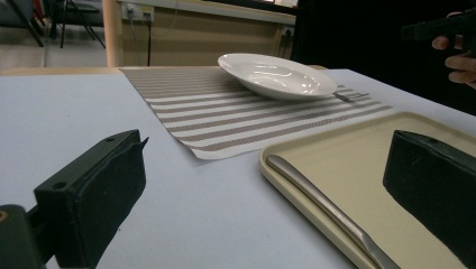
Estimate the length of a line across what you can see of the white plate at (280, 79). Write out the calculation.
Actual span ≈ 19.0 cm
Edges: (219, 64), (332, 92)
Span in the image = √((332 − 219)² + (92 − 64)²) = 116 px
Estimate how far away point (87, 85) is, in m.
0.329
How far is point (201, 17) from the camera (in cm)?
157.7
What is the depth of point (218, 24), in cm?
166.4
